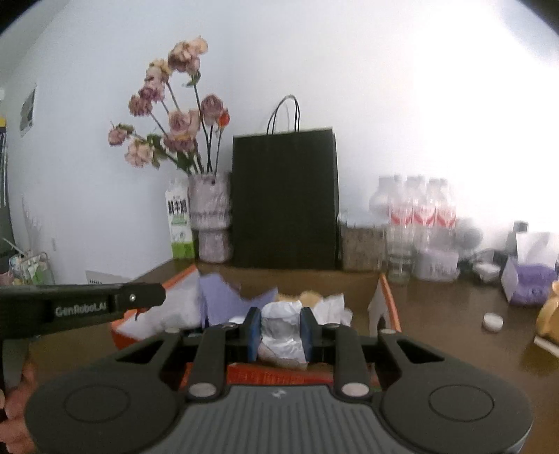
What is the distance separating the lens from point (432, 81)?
1.601 ft

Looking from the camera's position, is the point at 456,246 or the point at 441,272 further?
the point at 456,246

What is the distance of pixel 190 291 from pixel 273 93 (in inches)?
22.86

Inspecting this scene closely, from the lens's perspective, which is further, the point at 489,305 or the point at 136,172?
the point at 136,172

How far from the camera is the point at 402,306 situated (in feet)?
1.40

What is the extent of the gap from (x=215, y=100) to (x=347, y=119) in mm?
332

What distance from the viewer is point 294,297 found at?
1.423ft

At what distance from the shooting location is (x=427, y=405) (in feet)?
0.14

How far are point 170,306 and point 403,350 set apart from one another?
0.30 meters

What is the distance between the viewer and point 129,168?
0.83 meters

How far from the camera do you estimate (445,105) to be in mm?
499

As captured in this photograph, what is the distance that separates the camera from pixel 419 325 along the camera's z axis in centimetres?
36.5

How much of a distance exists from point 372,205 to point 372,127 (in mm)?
205

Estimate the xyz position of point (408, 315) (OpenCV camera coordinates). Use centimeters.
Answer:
(21.9, 10.9, 39.7)

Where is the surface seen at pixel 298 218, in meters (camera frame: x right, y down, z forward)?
(0.042, -0.075, 0.592)

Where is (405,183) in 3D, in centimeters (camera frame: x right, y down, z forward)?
(31.0, -16.9, 57.7)

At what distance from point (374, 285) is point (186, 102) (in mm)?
759

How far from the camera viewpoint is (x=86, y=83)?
0.78 meters

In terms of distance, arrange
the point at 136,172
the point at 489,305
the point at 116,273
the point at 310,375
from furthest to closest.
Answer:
the point at 116,273, the point at 136,172, the point at 489,305, the point at 310,375

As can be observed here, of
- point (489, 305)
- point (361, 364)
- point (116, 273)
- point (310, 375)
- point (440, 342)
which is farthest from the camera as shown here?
point (116, 273)

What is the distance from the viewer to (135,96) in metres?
0.52

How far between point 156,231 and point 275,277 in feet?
2.07

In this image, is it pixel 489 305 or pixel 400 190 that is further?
pixel 400 190
